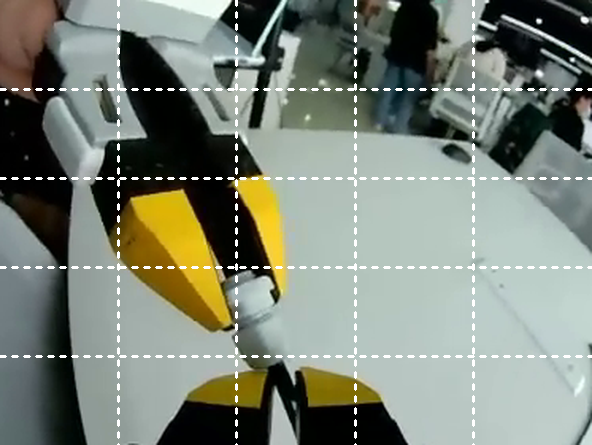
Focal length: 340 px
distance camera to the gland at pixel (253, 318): 11.0 centimeters
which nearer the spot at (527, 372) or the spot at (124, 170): The spot at (124, 170)
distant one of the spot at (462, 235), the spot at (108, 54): The spot at (462, 235)
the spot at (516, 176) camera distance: 96.9 centimeters
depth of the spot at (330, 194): 56.7 centimeters
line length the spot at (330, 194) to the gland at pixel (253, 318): 47.0 centimeters
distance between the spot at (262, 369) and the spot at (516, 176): 117.1 centimeters
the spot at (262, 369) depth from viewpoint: 10.9 centimeters
